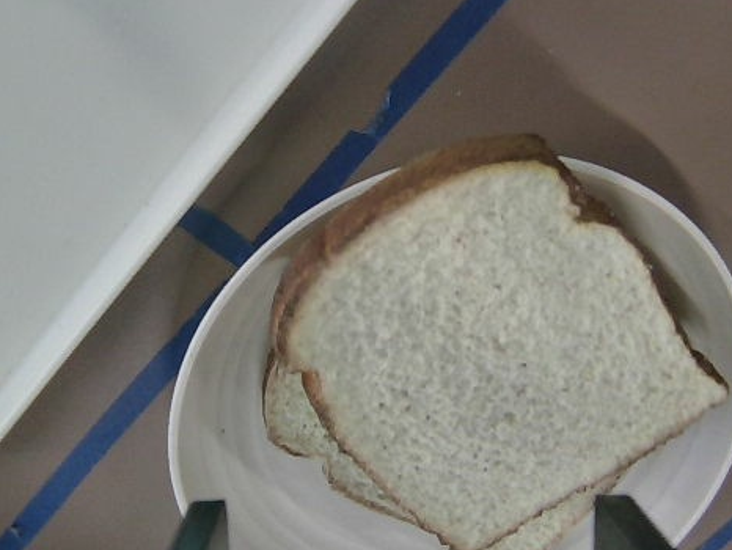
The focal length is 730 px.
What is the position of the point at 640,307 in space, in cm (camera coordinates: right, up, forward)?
(8.0, -0.9, 21.5)

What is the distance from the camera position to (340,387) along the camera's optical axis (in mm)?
204

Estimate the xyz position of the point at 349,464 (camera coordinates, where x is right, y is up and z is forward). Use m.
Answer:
(-0.006, -0.065, 0.252)

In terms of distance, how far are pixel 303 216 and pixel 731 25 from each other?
14.7 centimetres

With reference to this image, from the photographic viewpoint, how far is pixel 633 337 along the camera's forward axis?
8.62 inches

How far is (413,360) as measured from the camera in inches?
8.07

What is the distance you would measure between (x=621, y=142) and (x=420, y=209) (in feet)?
0.296

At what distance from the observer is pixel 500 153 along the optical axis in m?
0.191

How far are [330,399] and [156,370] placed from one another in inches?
3.00

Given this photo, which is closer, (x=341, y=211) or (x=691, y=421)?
(x=341, y=211)

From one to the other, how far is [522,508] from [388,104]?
0.450 ft

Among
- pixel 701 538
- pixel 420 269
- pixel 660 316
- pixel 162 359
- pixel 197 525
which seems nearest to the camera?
pixel 197 525

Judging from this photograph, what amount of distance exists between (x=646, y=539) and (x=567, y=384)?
10.1 cm

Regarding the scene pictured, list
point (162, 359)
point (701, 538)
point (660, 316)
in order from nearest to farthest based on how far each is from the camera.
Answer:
point (660, 316)
point (162, 359)
point (701, 538)

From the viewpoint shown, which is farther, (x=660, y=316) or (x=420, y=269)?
(x=660, y=316)

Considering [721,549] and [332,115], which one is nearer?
[332,115]

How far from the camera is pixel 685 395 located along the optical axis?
232mm

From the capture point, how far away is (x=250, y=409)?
0.824ft

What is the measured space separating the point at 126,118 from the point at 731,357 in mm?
210

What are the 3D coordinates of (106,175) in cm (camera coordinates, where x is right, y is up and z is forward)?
(-7.8, 3.0, 21.8)

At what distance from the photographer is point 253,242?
235 millimetres

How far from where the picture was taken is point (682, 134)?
0.241 m

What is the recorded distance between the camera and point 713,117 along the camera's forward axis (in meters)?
0.240
